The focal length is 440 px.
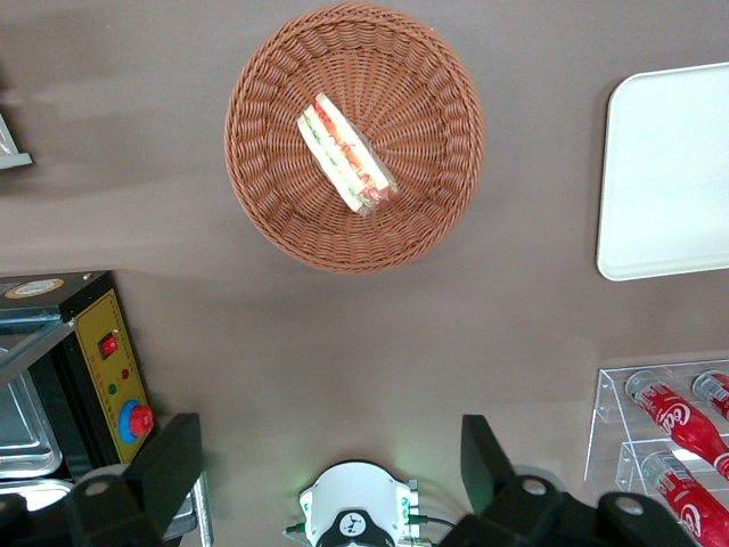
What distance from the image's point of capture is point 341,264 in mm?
549

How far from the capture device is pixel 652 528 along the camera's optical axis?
0.292 ft

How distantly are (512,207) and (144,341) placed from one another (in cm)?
55.3

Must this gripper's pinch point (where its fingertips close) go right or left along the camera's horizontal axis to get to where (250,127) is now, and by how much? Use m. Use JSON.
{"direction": "left", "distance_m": 0.123}

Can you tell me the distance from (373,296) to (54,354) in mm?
390

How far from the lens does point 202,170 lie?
556 millimetres

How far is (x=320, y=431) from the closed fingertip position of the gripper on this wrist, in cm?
58.4

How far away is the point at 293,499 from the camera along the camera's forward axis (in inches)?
30.05

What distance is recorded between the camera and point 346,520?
0.630 m

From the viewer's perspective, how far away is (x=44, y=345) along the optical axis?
0.465 meters

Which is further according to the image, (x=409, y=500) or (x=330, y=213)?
(x=409, y=500)

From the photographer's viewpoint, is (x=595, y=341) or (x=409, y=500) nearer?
(x=595, y=341)

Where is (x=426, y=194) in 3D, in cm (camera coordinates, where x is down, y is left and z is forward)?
(-10.8, -7.5, 55.8)

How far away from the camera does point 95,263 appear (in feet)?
1.965

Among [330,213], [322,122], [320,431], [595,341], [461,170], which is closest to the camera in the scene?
[322,122]

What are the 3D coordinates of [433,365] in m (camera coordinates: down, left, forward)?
(0.130, -0.100, 0.669)

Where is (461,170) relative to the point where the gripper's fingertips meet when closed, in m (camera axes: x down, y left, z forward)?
(-0.181, -0.123, 0.355)

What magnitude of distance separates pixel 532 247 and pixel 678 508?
1.274ft

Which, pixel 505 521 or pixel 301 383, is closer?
pixel 505 521

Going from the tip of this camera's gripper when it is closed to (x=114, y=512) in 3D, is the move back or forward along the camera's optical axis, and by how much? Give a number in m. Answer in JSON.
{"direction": "back", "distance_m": 0.068}

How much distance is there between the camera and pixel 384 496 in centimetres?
68.8

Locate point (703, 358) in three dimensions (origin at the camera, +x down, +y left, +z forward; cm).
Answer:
(12.2, -51.7, 67.6)

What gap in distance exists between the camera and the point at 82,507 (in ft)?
0.318

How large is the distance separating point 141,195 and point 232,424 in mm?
373

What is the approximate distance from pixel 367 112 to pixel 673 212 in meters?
0.431

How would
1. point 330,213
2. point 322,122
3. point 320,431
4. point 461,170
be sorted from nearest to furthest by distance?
point 322,122
point 461,170
point 330,213
point 320,431

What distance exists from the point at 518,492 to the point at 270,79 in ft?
1.625
